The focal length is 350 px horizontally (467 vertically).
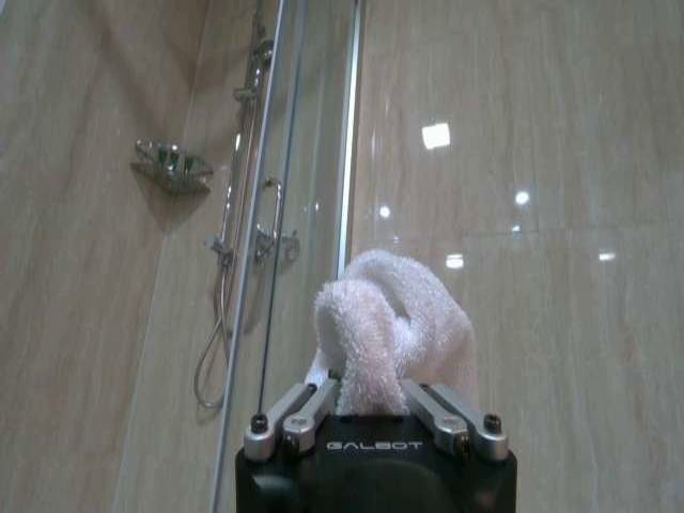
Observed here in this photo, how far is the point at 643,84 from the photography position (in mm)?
1046

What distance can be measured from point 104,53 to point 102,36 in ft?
0.154

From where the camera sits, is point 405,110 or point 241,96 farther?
point 241,96

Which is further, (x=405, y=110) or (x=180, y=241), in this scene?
(x=180, y=241)

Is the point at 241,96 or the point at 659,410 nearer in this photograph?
the point at 659,410

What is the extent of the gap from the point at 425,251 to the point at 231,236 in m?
0.776

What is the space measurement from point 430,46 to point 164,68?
3.843 ft

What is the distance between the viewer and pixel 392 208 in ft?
3.996

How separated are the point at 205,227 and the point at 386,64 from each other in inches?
35.39

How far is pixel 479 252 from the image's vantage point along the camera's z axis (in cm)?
108.9

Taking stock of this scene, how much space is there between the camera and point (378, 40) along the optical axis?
1413 millimetres

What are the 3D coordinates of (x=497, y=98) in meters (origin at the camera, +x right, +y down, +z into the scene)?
(0.514, -0.416, 1.187)

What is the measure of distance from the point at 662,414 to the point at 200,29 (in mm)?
2128

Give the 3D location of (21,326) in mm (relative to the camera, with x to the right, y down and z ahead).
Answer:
(-989, 150, 1050)

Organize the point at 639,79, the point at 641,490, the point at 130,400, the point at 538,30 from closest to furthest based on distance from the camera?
the point at 641,490
the point at 639,79
the point at 538,30
the point at 130,400

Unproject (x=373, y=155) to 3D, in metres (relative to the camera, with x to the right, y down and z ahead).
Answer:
(0.099, -0.294, 1.290)

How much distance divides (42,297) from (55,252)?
0.377ft

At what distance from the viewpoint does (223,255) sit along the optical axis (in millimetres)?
1353

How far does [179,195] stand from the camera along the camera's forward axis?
1.559 metres

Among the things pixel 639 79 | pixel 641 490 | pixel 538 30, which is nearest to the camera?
pixel 641 490

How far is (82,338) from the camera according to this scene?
1.211 metres

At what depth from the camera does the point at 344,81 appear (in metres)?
1.341

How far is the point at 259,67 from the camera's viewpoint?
1557 millimetres
